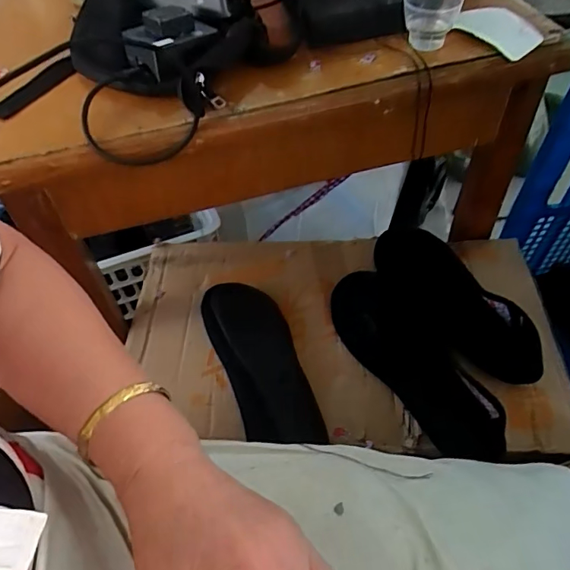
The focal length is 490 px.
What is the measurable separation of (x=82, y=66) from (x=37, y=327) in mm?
336

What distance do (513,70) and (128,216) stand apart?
42.6 cm

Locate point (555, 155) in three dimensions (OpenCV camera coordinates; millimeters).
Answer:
(397, -191, 728)

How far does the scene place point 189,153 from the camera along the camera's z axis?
0.457 meters

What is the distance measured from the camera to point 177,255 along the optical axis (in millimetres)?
736

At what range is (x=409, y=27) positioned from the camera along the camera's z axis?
511 mm

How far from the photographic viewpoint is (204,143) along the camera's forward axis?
0.457 m

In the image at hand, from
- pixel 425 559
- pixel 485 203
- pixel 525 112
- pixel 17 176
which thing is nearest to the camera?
pixel 425 559

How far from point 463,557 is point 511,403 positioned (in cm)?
26.3

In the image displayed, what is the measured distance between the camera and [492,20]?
52.0 centimetres

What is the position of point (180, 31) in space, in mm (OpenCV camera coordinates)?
(-101, -245, 468)

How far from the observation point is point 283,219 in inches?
40.07

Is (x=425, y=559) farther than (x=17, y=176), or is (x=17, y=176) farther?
(x=17, y=176)

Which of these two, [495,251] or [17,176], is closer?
[17,176]

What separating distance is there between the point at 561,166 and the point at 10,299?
0.755m

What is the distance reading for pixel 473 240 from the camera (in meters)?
0.732

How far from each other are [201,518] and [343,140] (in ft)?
1.311

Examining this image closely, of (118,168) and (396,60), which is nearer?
(118,168)

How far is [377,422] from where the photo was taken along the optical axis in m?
0.576

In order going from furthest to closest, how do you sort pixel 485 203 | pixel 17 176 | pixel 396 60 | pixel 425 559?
pixel 485 203
pixel 396 60
pixel 17 176
pixel 425 559

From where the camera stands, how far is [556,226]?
848 mm

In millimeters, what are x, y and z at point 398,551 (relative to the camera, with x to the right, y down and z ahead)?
(79, 187, 348)

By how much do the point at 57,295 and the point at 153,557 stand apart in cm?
16.1
